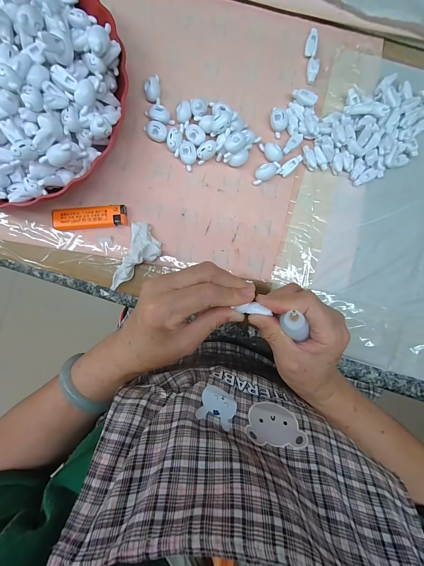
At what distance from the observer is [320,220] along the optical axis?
30.5cm

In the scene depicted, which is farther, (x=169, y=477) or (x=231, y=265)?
(x=231, y=265)

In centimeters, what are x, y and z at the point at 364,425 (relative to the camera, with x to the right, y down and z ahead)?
(15.5, 14.4, 26.2)

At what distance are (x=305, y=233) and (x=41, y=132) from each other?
0.941 feet

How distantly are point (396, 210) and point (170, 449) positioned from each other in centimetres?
34.1

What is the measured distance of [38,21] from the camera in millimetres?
228

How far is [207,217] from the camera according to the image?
30.4 cm

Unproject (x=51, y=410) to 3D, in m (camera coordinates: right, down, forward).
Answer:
(-0.152, 0.121, 0.245)

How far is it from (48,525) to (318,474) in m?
0.178

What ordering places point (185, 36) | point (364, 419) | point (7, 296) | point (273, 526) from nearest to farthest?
point (273, 526) < point (364, 419) < point (185, 36) < point (7, 296)

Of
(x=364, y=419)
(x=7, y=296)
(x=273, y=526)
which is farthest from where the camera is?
(x=7, y=296)

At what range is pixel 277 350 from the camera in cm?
22.8

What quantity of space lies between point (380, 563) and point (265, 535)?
0.290 feet

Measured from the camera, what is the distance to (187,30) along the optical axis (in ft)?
0.997

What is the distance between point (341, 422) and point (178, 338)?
0.190 m

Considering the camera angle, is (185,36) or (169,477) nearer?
(169,477)

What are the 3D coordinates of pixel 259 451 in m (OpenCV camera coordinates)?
(0.035, 0.126, 0.194)

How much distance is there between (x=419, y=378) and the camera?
12.58 inches

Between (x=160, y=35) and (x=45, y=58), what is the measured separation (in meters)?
0.140

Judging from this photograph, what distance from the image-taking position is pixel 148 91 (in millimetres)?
289

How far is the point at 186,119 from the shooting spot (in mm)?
293

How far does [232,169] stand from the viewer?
0.995ft
